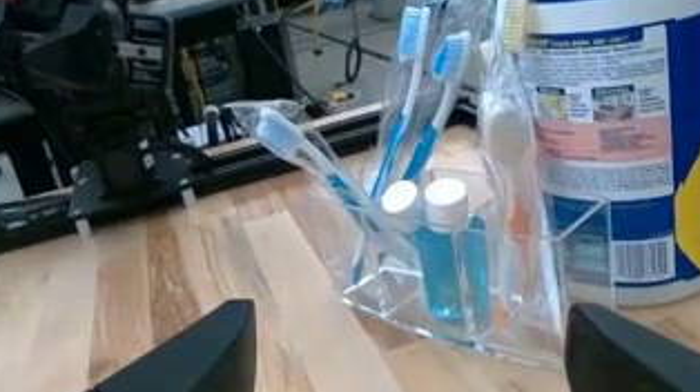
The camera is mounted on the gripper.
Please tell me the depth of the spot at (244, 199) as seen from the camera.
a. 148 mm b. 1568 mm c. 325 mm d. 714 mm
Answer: d
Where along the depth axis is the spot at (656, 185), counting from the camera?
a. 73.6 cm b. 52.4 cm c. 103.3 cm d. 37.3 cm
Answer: d
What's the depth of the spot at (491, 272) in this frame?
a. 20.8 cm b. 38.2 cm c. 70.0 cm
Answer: b
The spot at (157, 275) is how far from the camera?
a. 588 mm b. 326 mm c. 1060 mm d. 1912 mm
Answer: a
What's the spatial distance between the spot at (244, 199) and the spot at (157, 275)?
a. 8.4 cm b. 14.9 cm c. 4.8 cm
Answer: b
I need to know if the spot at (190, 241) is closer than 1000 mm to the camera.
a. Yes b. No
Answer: a
